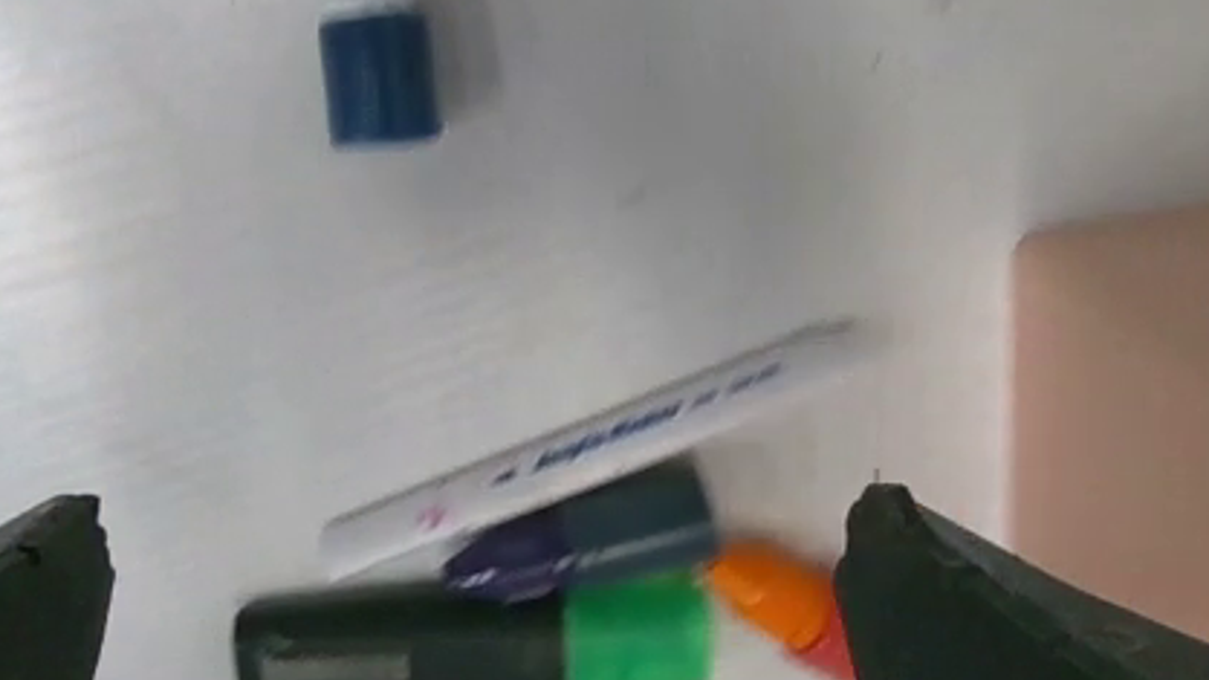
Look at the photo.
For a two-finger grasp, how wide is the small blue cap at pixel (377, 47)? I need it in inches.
~0.8 inches
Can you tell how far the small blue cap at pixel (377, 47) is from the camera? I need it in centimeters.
~22.1 centimeters
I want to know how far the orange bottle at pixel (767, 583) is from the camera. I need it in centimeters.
~27.0 centimeters
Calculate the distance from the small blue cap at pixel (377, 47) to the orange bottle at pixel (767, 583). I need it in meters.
~0.139 meters
